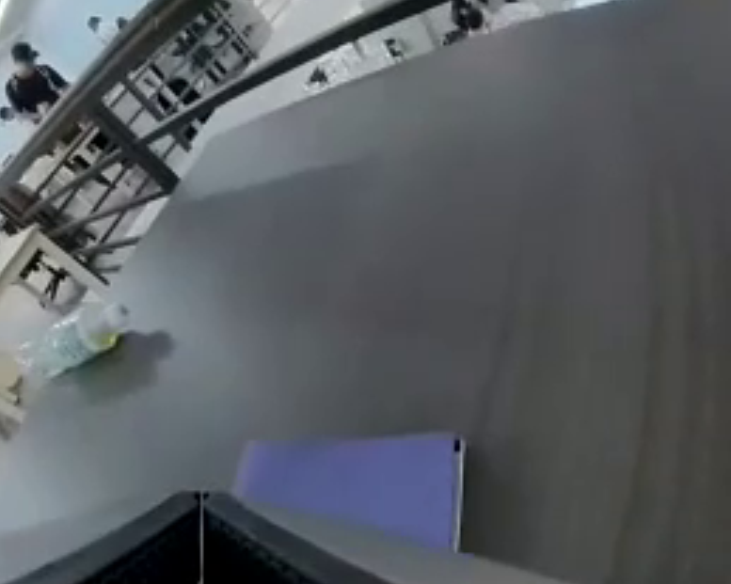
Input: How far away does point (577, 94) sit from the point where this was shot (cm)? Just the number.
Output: 35.4
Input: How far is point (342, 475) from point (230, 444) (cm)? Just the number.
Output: 10.2
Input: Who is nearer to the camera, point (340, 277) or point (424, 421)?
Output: point (424, 421)
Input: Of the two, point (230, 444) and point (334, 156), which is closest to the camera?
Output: point (230, 444)
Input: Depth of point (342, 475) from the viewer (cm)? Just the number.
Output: 24.8
